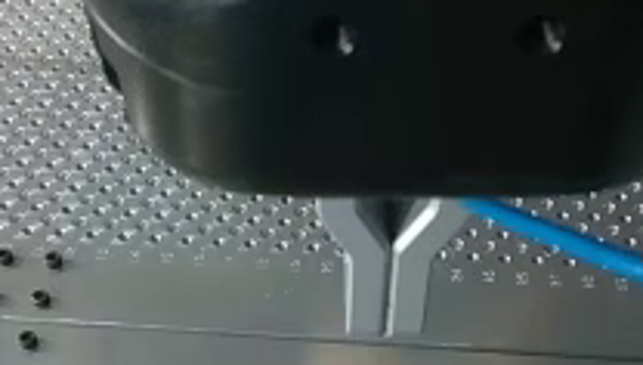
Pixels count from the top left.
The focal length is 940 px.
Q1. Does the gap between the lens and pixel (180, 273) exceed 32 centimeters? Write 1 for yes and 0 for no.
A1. 1

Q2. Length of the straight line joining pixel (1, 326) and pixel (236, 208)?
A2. The distance is about 16.3 centimeters.

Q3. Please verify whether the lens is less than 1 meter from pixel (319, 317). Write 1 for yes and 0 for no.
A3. 1

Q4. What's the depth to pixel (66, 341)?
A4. 53.1 centimeters from the camera.

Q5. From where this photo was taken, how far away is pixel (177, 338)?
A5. 53.5 centimeters, roughly.

